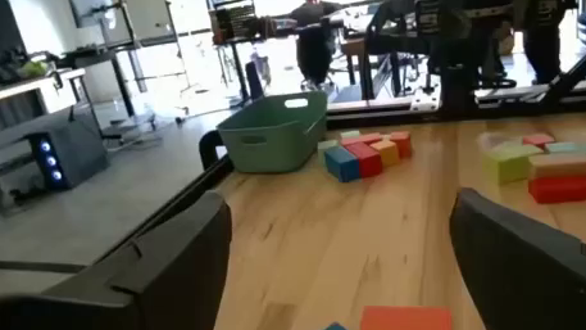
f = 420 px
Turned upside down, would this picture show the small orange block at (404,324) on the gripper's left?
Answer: Yes.
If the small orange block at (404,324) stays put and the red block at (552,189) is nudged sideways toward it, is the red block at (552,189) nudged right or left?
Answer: Left.
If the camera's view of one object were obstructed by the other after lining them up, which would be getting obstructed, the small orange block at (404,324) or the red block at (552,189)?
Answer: The red block.
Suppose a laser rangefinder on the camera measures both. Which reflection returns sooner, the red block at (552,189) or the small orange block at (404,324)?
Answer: The small orange block.
